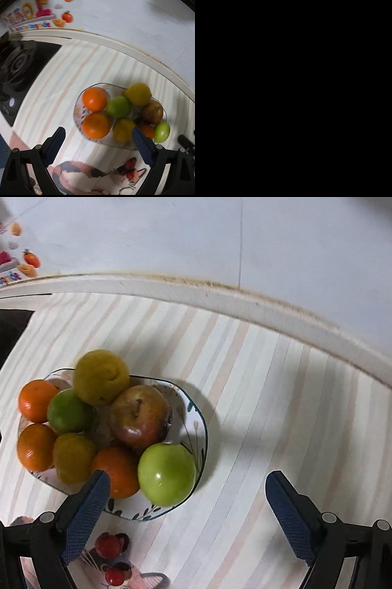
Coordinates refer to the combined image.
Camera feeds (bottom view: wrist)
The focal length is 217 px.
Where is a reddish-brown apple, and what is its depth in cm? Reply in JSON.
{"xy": [140, 418], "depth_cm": 19.2}
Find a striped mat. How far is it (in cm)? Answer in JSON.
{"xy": [258, 526], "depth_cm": 20.5}
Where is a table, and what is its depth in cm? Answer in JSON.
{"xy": [275, 387], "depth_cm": 24.8}
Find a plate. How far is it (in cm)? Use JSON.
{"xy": [196, 421], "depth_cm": 22.3}
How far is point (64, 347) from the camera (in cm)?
31.4
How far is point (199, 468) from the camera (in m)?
0.20
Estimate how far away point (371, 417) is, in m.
0.22
